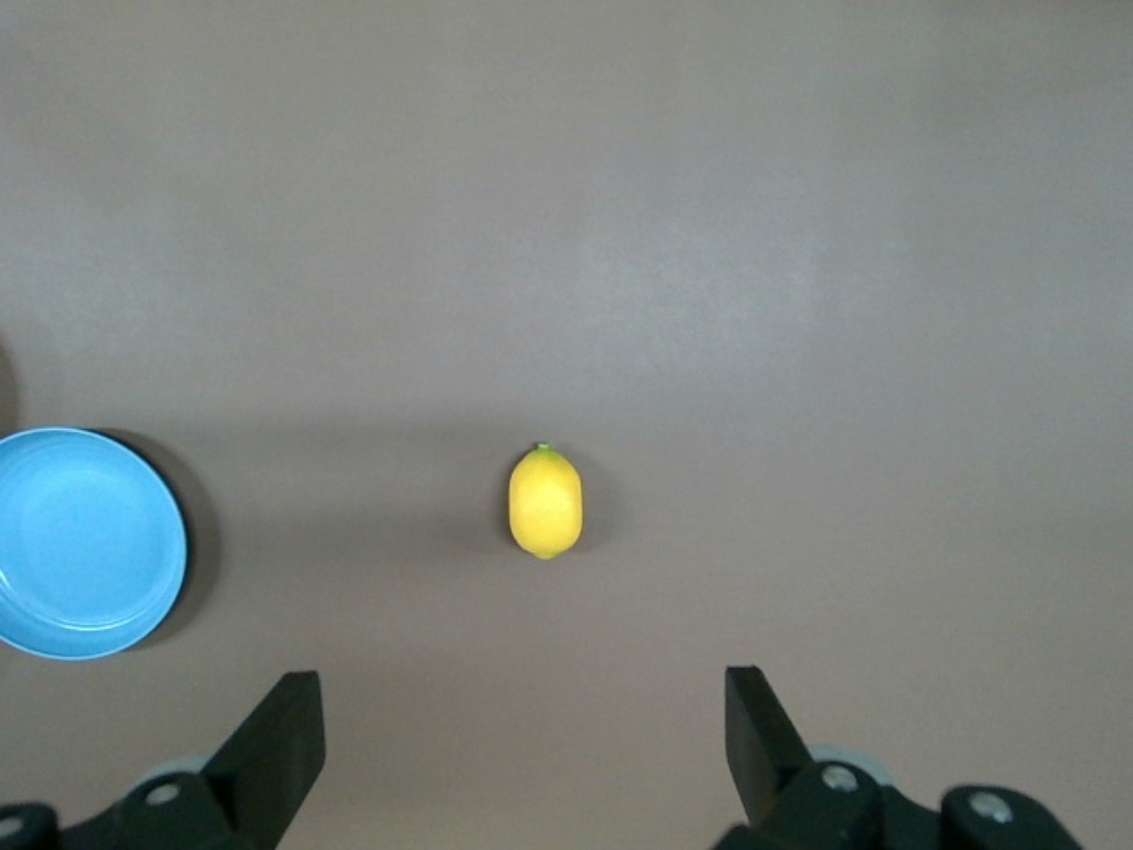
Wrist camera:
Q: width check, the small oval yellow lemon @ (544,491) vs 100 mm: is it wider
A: Nope.
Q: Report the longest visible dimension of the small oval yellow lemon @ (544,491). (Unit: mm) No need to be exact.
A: 93
